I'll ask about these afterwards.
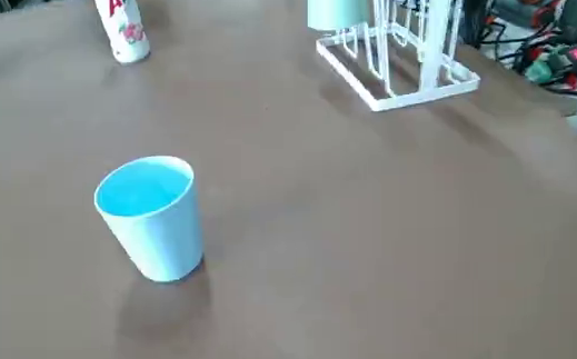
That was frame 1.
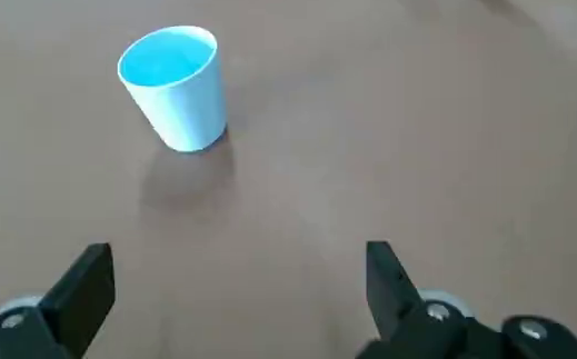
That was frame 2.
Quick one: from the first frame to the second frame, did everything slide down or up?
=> Up.
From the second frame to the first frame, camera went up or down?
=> Up.
